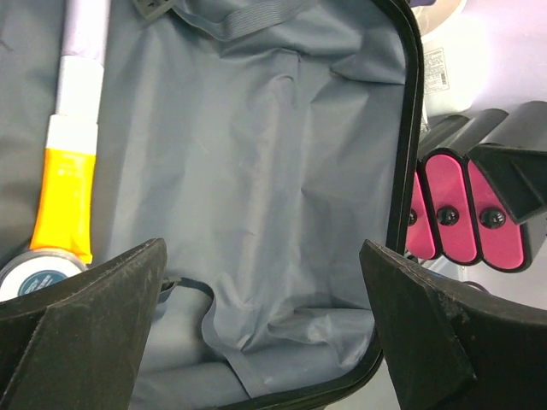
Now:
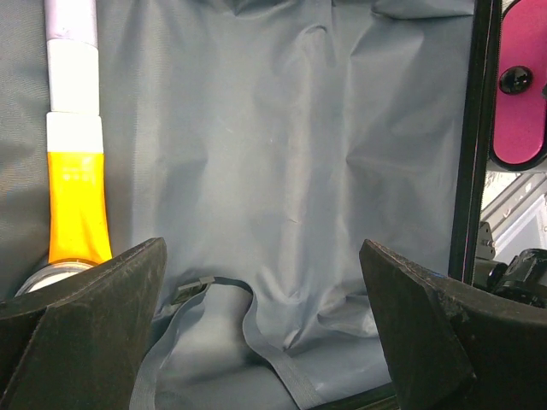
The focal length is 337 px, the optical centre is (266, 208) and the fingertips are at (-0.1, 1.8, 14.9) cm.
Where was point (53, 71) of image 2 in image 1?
[64, 81]
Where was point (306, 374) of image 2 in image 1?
[257, 369]
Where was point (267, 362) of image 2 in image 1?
[222, 357]
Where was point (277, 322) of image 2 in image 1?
[232, 326]
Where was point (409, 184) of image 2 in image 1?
[351, 212]
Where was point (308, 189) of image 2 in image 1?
[269, 208]
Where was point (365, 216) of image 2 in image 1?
[314, 238]
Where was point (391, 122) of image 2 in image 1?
[340, 161]
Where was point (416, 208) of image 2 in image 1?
[356, 234]
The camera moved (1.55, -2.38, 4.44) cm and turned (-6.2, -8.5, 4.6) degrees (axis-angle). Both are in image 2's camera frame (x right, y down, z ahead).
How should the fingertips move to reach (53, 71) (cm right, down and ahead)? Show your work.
In image 1: (64, 81)
Lens distortion: small
With the camera's turn undone = (64, 81) rotated by (6.2, 8.5, -4.6) degrees = (110, 64)
Parallax in x = 110 - 53 = 57 px
Pixels from centre = 110 - 266 = -156 px
Depth = (focal length × move right - pixels from centre × move ahead) / parallax = (337 × 1.55 - (-156) × 4.44) / 57 = (522.35 - (-692.64)) / 57 = 1214.99 / 57 = 21.3 cm
Right of the camera ≈ -13.7 cm
Down from the camera ≈ -8.8 cm
Offset = (right, down, depth) - fingertips = (-13.7, -8.8, 21.3) - (-0.1, 1.8, 14.9) = (-13.6, -10.6, 6.4) cm
Between the fingers? no
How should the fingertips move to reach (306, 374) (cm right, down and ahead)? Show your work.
In image 1: (257, 369)
Lens distortion: small
With the camera's turn undone = (257, 369) rotated by (6.2, 8.5, -4.6) degrees = (318, 326)
Parallax in y = 326 - 374 = -48 px
Pixels from centre = 326 - 208 = 118 px
Depth = (focal length × move down - pixels from centre × move ahead) / parallax = (337 × (-2.38) - 118 × 4.44) / (-48) = (-802.06 - 523.92) / (-48) = -1325.98 / (-48) = 27.6 cm
Right of the camera ≈ 3.3 cm
Down from the camera ≈ 13.8 cm
Offset = (right, down, depth) - fingertips = (3.3, 13.8, 27.6) - (-0.1, 1.8, 14.9) = (3.4, 12.0, 12.7) cm
Between the fingers? no
